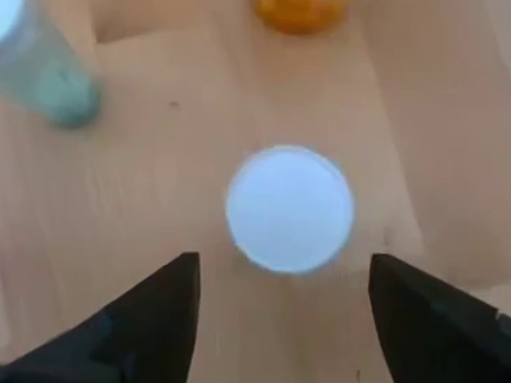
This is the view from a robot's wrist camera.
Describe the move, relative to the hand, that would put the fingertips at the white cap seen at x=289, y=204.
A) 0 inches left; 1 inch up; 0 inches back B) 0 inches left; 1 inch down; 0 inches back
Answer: A
